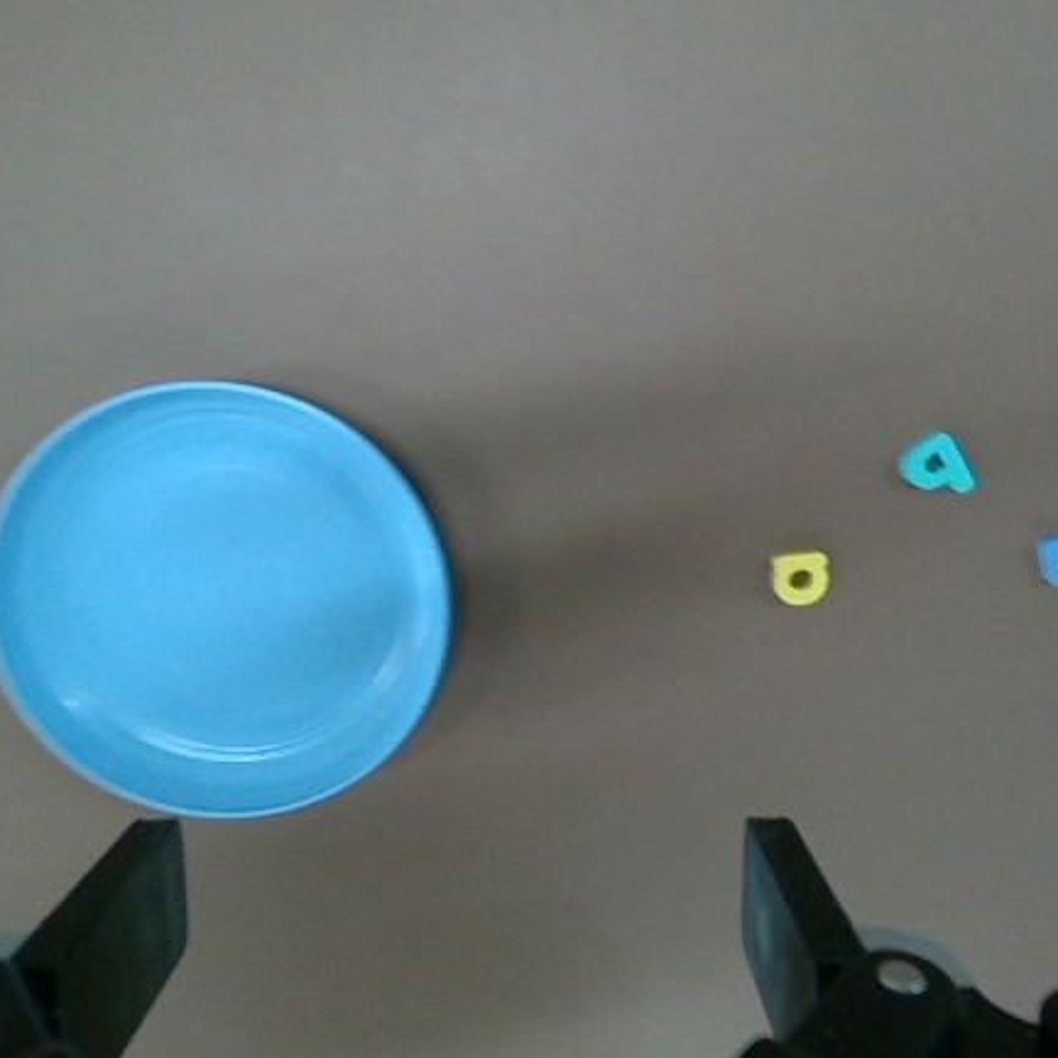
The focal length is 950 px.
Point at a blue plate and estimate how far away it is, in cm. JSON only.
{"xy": [211, 579], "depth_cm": 42.3}
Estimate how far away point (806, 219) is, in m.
0.411
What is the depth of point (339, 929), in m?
0.468
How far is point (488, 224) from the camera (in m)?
0.403
